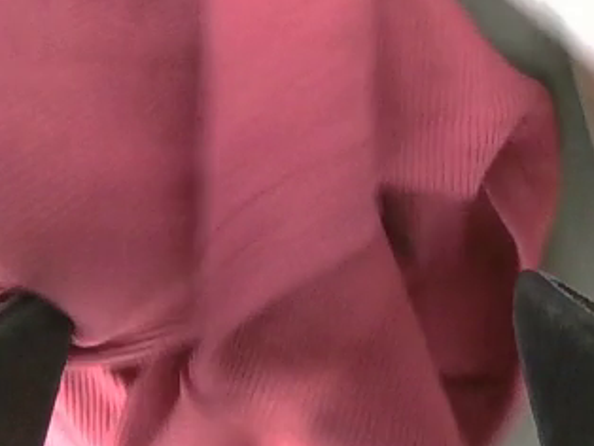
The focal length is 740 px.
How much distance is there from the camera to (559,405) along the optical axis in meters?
0.126

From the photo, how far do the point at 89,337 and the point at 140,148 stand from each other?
0.038 metres

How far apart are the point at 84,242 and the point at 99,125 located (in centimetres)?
2.3

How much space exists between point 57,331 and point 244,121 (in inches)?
2.07

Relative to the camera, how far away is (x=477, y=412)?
174 millimetres

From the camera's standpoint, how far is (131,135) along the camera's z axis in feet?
0.475

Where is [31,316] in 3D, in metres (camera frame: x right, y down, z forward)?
(-0.046, 0.016, 0.129)

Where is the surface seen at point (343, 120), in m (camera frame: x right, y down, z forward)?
(0.009, -0.019, 0.139)

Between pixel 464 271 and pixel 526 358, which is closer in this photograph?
pixel 526 358

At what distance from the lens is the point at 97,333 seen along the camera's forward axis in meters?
0.145

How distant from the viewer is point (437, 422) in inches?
5.98

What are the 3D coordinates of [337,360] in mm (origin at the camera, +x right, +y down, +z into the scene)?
(8, 26, 143)

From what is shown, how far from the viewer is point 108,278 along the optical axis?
140 millimetres

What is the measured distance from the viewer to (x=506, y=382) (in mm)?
177

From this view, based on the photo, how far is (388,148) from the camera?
0.148 meters

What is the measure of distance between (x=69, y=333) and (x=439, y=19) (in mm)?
97

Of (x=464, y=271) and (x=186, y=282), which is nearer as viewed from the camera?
(x=186, y=282)

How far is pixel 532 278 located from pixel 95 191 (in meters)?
0.085

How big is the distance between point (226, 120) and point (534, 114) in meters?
0.069

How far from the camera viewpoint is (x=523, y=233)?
16.5 cm
